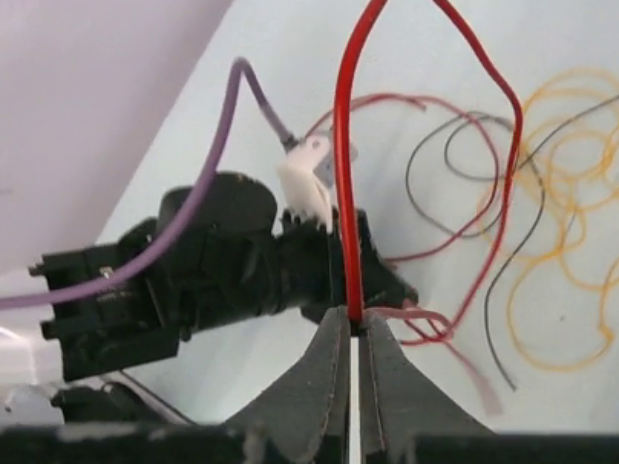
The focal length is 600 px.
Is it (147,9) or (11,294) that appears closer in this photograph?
(11,294)

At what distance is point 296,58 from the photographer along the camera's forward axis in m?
0.749

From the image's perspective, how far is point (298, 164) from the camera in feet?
1.502

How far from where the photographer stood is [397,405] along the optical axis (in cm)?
8.6

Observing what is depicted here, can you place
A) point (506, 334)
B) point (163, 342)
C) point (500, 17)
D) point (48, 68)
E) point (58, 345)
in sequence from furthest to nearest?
point (48, 68)
point (500, 17)
point (506, 334)
point (163, 342)
point (58, 345)

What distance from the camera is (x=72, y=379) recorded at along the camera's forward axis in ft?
1.272

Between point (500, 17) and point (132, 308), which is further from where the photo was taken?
point (500, 17)

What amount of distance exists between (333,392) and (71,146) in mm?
779

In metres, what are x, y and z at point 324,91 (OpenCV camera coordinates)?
(0.018, -0.164, 0.708)

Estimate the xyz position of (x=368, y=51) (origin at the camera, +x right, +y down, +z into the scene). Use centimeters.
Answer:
(6.9, -20.9, 69.7)

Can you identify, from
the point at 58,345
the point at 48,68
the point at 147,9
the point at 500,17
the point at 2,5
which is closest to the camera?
the point at 58,345

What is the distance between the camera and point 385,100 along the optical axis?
660 mm

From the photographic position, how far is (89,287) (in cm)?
37.5

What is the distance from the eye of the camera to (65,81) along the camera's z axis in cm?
76.2

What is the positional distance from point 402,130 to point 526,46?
0.151 metres

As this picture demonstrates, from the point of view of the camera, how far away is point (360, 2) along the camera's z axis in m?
0.734

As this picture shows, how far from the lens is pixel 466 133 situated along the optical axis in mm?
594

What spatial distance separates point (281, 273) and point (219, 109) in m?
0.400

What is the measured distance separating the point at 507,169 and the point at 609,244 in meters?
0.118

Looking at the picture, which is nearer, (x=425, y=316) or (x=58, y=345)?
(x=58, y=345)

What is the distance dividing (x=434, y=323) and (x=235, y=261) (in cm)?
22.1

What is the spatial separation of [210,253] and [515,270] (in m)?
0.278

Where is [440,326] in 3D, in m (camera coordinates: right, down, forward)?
(0.119, 0.086, 0.533)
